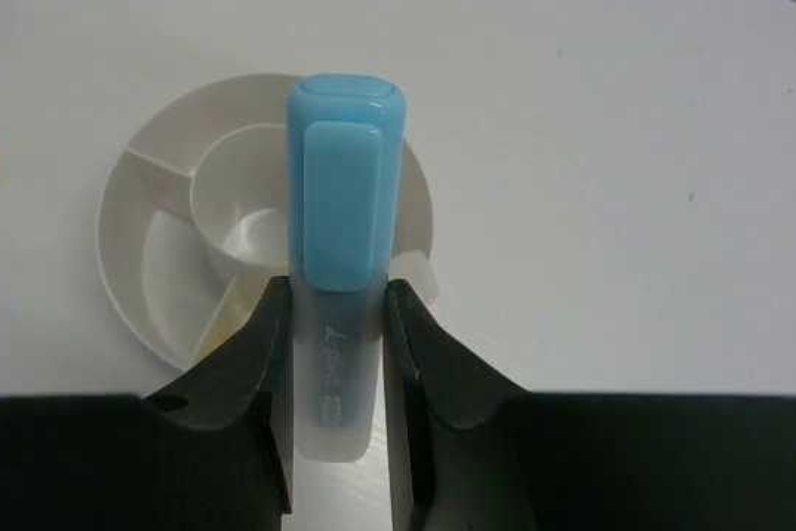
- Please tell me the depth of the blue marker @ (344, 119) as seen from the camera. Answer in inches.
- ~4.3 inches
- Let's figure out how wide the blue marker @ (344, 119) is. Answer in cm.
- ~2.1 centimetres
